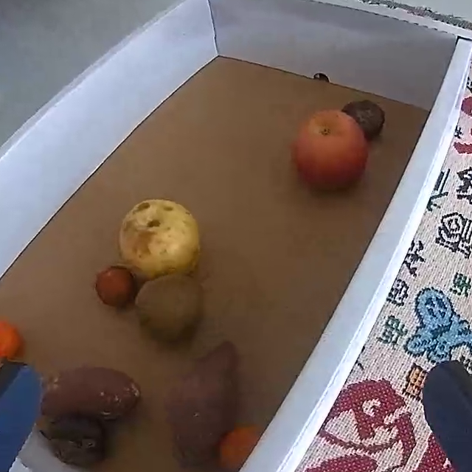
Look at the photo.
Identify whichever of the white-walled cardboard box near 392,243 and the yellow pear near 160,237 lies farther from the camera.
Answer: the yellow pear
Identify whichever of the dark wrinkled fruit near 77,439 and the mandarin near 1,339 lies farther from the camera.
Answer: the mandarin
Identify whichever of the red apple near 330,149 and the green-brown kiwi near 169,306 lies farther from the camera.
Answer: the red apple
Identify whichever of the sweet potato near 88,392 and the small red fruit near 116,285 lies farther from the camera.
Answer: the small red fruit
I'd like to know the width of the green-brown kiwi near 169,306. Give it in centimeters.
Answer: 4.6 cm
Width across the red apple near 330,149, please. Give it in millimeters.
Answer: 63 mm
